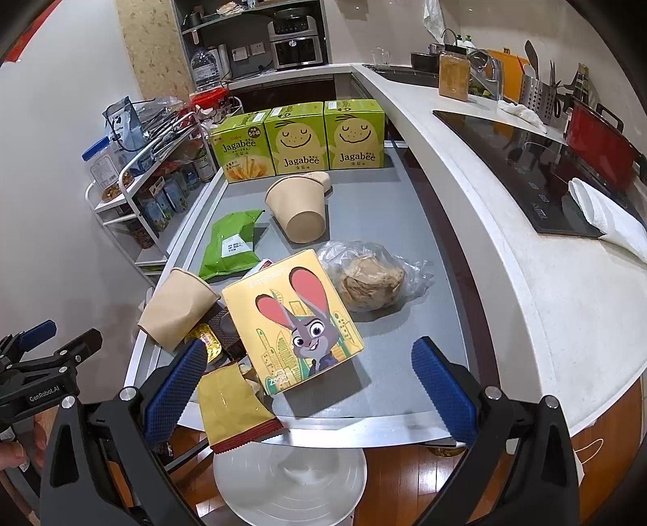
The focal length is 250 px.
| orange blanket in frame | No |
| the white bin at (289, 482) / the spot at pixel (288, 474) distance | 2 cm |
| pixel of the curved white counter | (506, 251) |
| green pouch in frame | Yes |
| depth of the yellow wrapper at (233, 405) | 18 cm |
